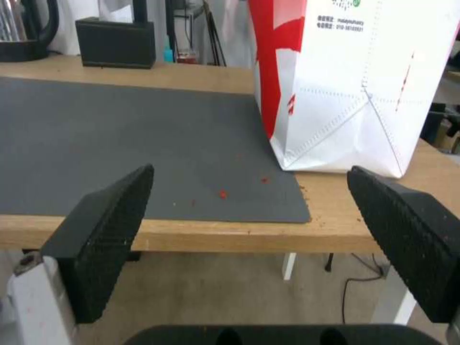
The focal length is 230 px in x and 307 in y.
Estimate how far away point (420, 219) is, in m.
0.08
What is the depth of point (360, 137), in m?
0.32
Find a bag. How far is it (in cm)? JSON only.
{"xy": [350, 86], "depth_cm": 29.8}
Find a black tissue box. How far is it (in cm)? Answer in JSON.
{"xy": [114, 43], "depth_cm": 68.9}
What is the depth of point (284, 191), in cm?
31.1
